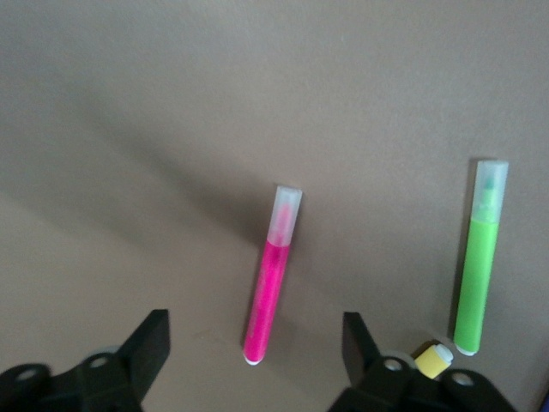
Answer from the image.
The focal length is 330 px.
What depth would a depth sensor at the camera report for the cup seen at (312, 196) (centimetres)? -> No cup in view, so I can't say.
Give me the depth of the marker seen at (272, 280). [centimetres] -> It's 21.6 cm away.
